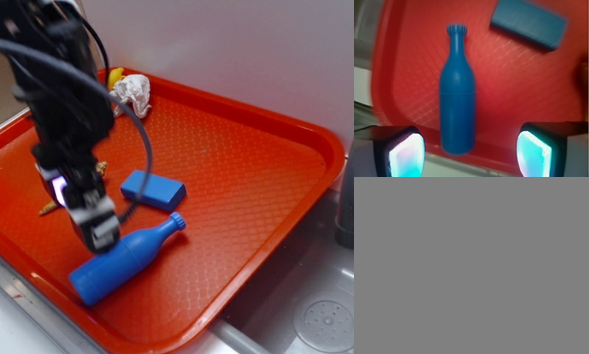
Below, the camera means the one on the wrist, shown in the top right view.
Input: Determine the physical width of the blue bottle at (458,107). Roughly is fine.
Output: 4cm.
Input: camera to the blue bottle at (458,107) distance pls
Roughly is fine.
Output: 12cm.
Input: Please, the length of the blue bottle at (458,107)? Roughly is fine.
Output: 13cm.
